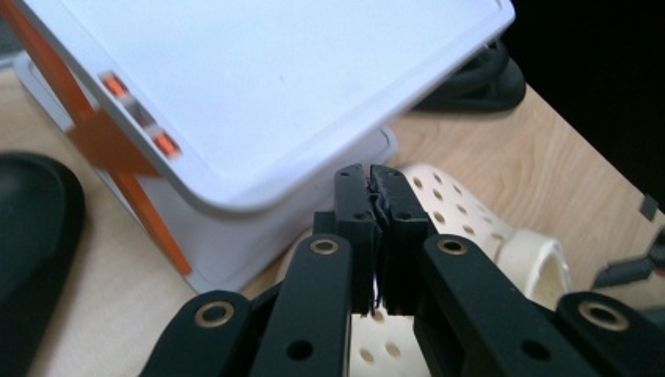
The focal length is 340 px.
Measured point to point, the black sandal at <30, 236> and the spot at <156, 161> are 16.8 cm apart.
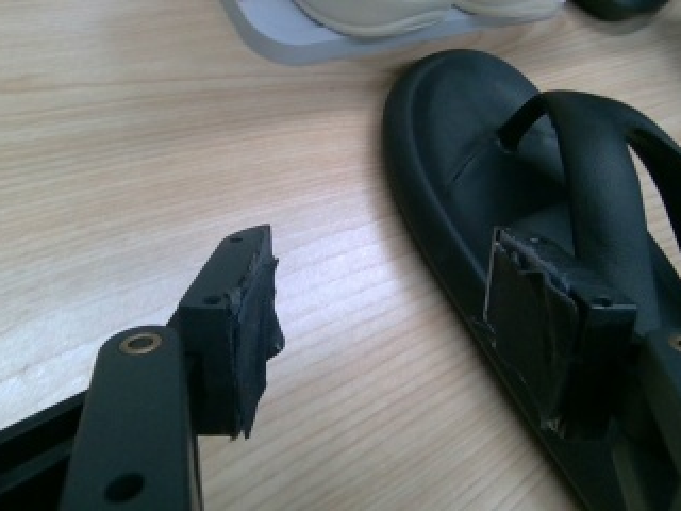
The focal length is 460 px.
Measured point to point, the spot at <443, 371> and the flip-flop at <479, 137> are 11.1 cm apart.
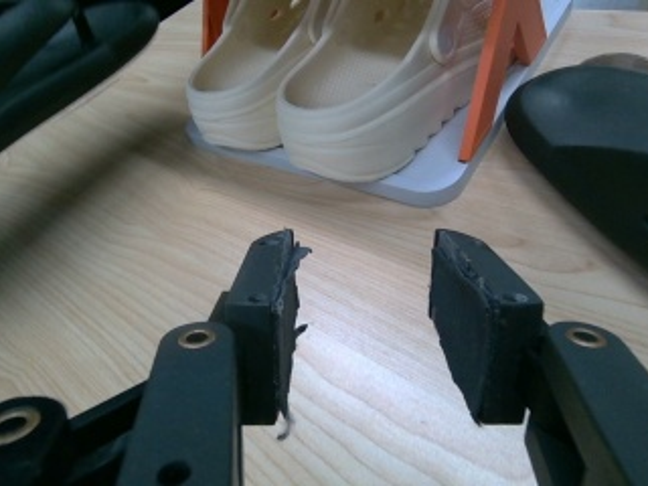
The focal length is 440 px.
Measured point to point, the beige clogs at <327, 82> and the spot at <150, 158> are 17.7 cm apart.
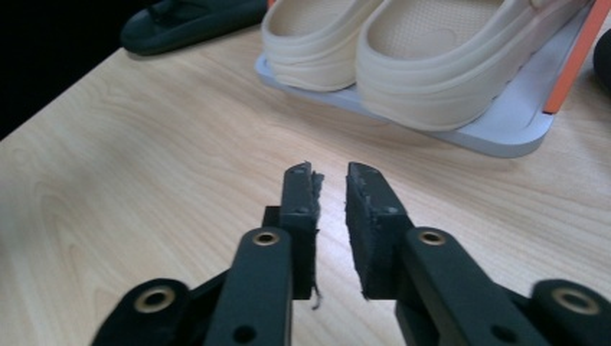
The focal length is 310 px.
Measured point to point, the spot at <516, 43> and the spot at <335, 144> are 12.4 cm apart.
